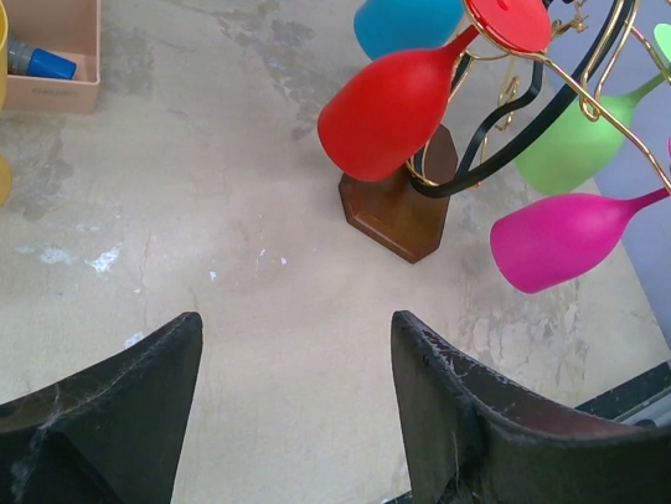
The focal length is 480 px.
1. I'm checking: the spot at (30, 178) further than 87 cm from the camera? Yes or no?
no
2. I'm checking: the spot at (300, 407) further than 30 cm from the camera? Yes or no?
yes
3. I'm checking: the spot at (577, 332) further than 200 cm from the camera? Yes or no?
no
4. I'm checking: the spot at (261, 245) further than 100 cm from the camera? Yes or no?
no
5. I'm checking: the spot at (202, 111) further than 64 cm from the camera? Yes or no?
no
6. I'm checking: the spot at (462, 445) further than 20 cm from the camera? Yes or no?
no
